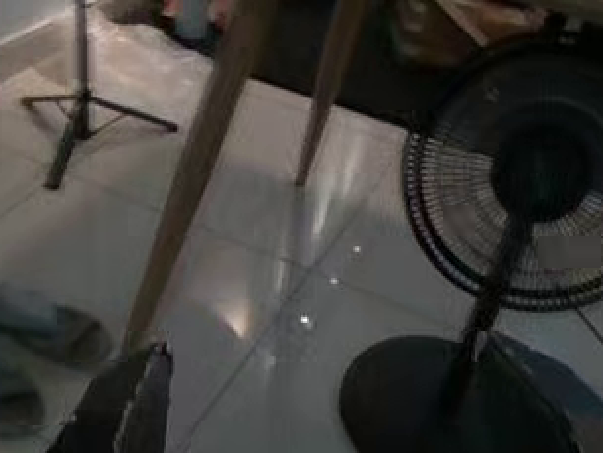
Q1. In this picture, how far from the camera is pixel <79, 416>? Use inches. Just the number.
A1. 3.4

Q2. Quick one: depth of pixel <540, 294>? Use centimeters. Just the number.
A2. 97.0

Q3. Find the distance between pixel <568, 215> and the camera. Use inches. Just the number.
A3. 37.9

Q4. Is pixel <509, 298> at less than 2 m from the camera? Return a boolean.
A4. true

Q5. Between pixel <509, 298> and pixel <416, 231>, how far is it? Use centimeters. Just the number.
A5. 14.1

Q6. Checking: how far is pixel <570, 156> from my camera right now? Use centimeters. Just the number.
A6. 93.9

